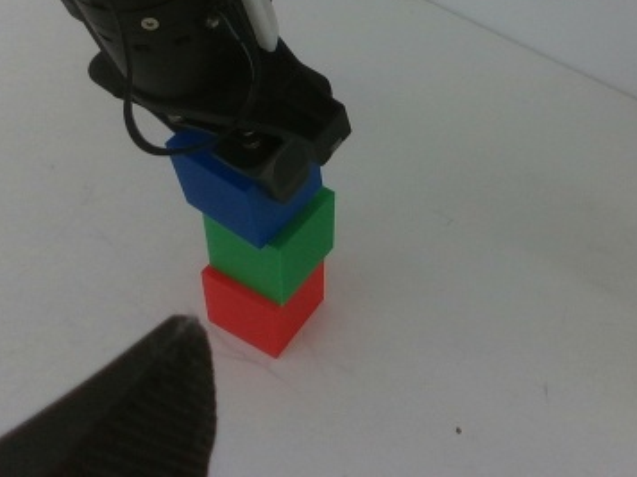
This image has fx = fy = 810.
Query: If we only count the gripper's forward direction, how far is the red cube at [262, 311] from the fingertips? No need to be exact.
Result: Only counting the approach direction, the red cube at [262, 311] is forward of the fingertip plane by 30cm.
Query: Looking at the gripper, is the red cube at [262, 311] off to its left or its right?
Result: With the gripper as reference, the red cube at [262, 311] sits to the left.
